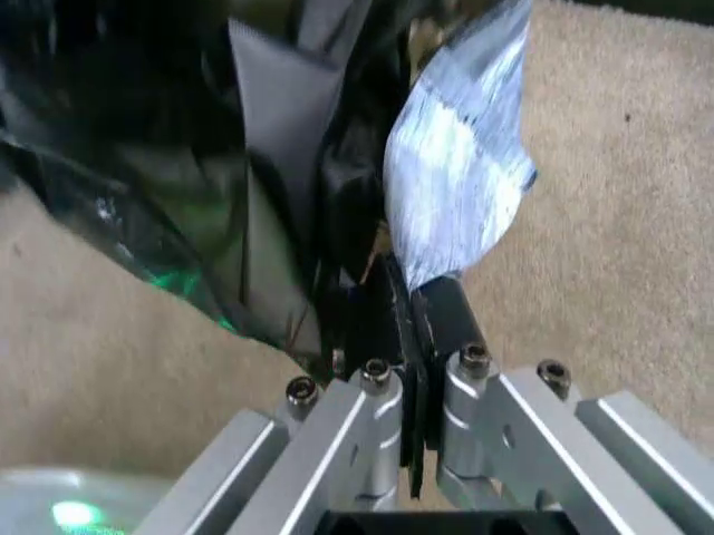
**Question:** For this image, determine the depth of the surface at (559, 196).
**Answer:** 45.9 cm

**Question:** Depth of the surface at (620, 180) from the viewer?
**Answer:** 46.6 cm

**Question:** closer one? the surface at (644, 278) / the surface at (143, 467)
**Answer:** the surface at (143, 467)

**Question:** What's the as-the-crow-flies distance from the surface at (620, 183) to the surface at (559, 196)?
**Answer:** 8.5 cm

**Question:** Does the surface at (589, 289) sit beyond the 30 cm mark from the camera? Reply YES or NO.
**Answer:** YES

**Question:** Judging from the image, how far is the surface at (620, 180) from the surface at (644, 278)?
**Answer:** 10.2 cm

**Question:** Quick one: depth of the surface at (620, 183)?
**Answer:** 46.5 cm

**Question:** Is the surface at (563, 97) less than 70 cm from the camera? Reply YES or NO.
**Answer:** YES

